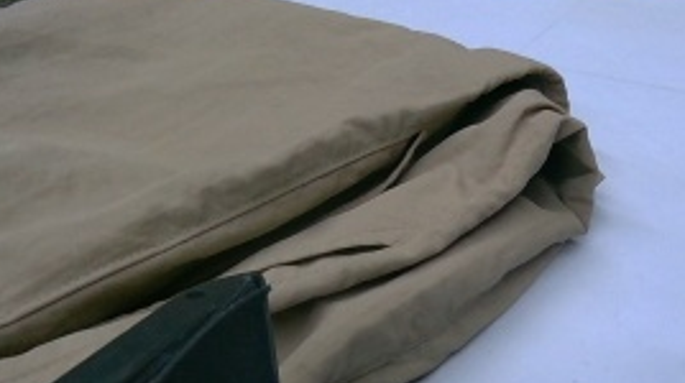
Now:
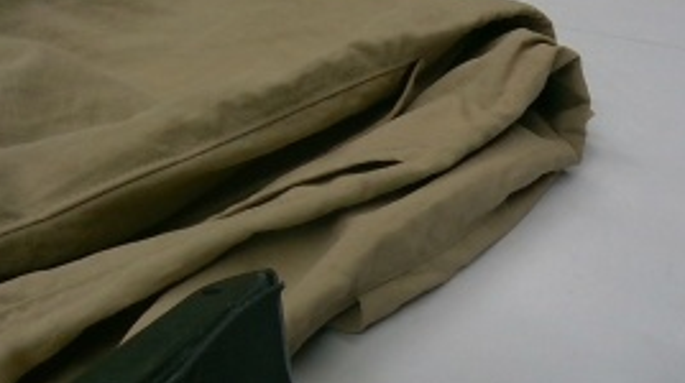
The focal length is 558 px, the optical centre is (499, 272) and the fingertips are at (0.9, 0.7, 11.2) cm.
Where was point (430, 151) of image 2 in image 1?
[420, 234]
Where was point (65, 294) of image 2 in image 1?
out of view
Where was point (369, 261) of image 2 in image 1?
[343, 357]
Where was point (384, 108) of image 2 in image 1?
[380, 177]
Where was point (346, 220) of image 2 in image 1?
[322, 309]
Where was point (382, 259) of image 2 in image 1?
[358, 353]
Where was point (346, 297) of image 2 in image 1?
out of view
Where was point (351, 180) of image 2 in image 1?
[333, 265]
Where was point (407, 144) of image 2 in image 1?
[397, 224]
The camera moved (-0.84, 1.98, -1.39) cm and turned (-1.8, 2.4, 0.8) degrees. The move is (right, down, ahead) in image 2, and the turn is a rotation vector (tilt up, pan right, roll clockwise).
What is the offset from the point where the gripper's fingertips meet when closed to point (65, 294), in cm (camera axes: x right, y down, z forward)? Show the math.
In image 1: out of view, so can't triangulate
Depth by eye ~ 13.8 cm
Right of the camera ~ -10.9 cm
Down from the camera ~ 0.6 cm
From the fingertips = (right, down, depth) - fingertips = (-10.9, 0.6, 13.8) - (0.9, 0.7, 11.2) = (-11.8, -0.1, 2.6) cm
Would the fingertips close on that exact spot? no
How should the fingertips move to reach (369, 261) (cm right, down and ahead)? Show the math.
In image 1: (343, 357)
Lens distortion: small
Corrected for the turn = (343, 357) rotated by (1.8, -2.4, -0.8) degrees = (319, 342)
Parallax in y = 342 - 261 = 81 px
Pixels from centre = 342 - 272 = 70 px
Depth = (focal length * move down - pixels from centre * move ahead) / parallax = (558 * 1.98 - 70 * (-1.39)) / 81 = (1104.84 - (-97.3)) / 81 = 1202.14 / 81 = 14.8 cm
Right of the camera = (x - centre x) * depth / focal length = (369 - 499) * 14.8 / 558 = -3.4 cm
Down from the camera = (y - centre y) * depth / focal length = (261 - 272) * 14.8 / 558 = -0.3 cm
From the fingertips = (right, down, depth) - fingertips = (-3.4, -0.3, 14.8) - (0.9, 0.7, 11.2) = (-4.3, -1.0, 3.6) cm
Would the fingertips close on that exact spot? no
